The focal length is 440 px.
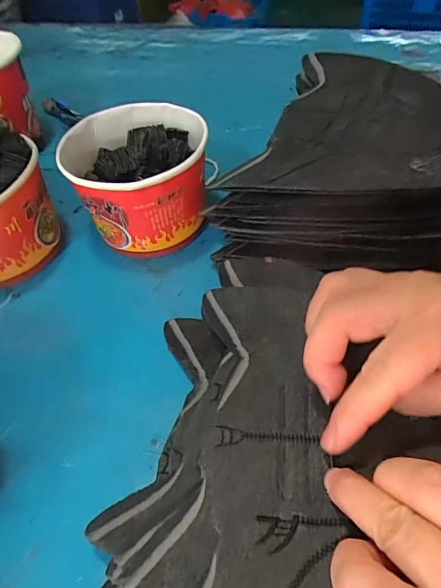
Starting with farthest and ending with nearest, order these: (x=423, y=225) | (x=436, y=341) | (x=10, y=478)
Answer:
(x=423, y=225), (x=10, y=478), (x=436, y=341)

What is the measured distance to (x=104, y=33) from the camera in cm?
74.8

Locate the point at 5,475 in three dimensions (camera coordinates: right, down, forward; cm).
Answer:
(-13.0, 11.0, 26.7)

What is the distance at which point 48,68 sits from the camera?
683 millimetres

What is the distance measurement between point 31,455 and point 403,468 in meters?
0.216

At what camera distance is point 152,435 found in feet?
0.908

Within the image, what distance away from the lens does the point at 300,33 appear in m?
0.664

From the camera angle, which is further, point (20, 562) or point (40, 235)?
point (40, 235)

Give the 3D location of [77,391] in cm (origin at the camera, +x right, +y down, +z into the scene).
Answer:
(-10.0, 6.8, 31.0)

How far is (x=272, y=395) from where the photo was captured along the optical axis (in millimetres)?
247

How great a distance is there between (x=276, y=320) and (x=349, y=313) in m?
0.073

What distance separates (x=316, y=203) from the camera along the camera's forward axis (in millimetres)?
291

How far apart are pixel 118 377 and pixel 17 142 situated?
20.8 cm

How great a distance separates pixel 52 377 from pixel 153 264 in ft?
0.394

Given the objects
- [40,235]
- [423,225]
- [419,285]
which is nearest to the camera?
[419,285]

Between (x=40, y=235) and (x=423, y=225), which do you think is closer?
(x=423, y=225)

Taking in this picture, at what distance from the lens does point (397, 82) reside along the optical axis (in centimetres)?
35.9

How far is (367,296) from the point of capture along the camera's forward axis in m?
0.218

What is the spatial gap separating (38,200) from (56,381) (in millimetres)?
147

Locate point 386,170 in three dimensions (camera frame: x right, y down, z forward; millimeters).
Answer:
(109, -81, 291)

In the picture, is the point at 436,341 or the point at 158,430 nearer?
the point at 436,341

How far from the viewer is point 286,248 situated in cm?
33.6

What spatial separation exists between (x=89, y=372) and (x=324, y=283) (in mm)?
181
